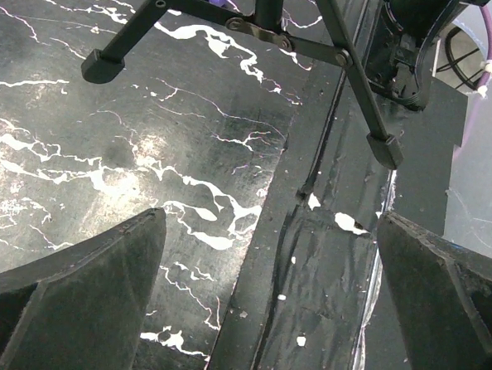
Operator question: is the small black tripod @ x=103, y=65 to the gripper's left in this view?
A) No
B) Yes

B

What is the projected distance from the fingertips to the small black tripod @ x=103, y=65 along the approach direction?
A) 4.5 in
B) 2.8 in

B

